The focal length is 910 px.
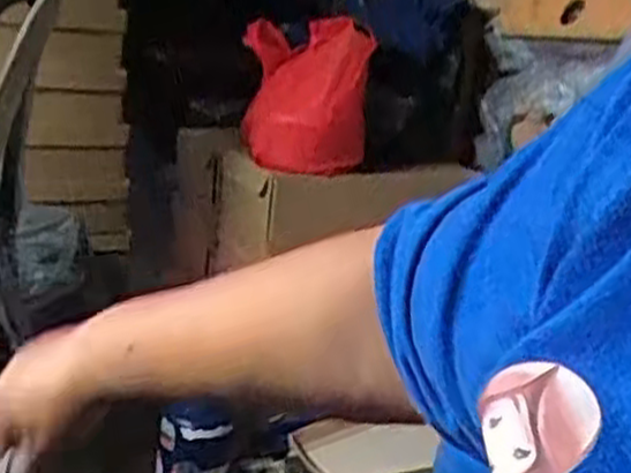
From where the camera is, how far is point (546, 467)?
0.665 feet

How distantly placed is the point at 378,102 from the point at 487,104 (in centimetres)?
20.1

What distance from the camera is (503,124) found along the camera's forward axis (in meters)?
1.28

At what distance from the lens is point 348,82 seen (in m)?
1.07

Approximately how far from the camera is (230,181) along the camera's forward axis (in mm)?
1230

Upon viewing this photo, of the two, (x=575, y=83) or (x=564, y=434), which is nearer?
(x=564, y=434)

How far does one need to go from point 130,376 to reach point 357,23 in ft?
2.18

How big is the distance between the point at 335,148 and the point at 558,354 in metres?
0.89

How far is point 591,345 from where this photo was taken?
0.22 metres

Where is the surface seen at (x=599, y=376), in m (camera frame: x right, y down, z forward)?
(0.067, 0.033, 0.216)

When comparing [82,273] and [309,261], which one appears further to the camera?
[82,273]

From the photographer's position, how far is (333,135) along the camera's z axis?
3.595 ft

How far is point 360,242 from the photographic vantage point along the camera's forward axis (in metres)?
0.44

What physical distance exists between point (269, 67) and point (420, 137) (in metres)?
0.22

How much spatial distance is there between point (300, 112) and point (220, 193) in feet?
0.82

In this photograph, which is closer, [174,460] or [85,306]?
[174,460]

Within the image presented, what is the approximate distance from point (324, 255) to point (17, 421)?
23.7 centimetres

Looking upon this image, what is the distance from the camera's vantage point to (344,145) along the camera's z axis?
111.5 centimetres

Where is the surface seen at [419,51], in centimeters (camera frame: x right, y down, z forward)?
(13.2, -23.6, 116.6)

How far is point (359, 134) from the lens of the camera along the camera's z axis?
1129 mm

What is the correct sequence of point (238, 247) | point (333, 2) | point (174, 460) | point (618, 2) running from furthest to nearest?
point (333, 2) → point (238, 247) → point (174, 460) → point (618, 2)

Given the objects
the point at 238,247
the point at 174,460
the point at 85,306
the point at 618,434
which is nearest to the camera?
the point at 618,434

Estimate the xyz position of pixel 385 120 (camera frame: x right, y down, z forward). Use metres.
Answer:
(0.089, -0.146, 1.152)
